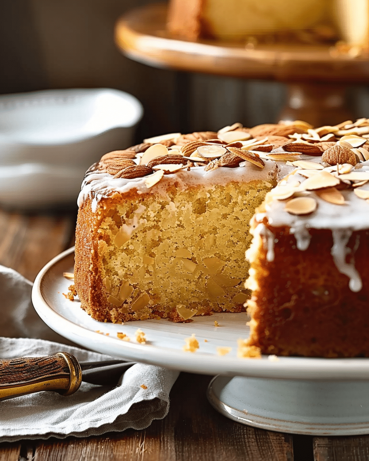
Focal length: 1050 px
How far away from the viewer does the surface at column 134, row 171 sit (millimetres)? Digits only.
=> 560
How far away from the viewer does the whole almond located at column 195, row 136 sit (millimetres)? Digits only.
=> 624
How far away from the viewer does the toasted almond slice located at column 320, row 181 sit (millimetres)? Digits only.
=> 523
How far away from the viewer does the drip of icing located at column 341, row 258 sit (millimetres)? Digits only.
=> 494
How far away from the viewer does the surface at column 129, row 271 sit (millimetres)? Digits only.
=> 563
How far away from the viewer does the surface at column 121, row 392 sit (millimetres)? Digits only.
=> 535
